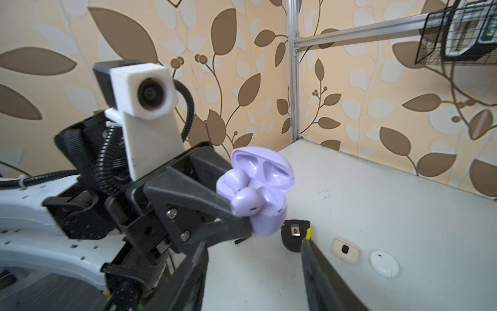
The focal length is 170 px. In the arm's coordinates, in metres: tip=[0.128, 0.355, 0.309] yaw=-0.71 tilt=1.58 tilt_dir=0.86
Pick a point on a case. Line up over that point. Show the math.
Case: pixel (268, 218)
Spot straight below the gripper: below the picture
Error right in the picture ≈ 0.010 m
Error up in the picture ≈ 0.016 m
Picture right, in the arm's axes = (cos(yaw), sin(yaw)) = (cos(-0.71), sin(-0.71)) = (0.758, -0.652)
Picture up, in the arm's axes = (-sin(yaw), cos(yaw)) = (0.652, 0.758)
Move = error right * picture right + error up * picture up = 0.010 * (0.758, -0.652) + 0.016 * (0.652, 0.758) = (0.018, 0.006) m
New position = tip + move = (0.128, 0.355) + (0.018, 0.006) = (0.146, 0.361) m
Distance to move = sqrt(0.018^2 + 0.006^2) = 0.019 m
Lined up to begin with (within 0.02 m)? 0.019 < 0.02, so yes
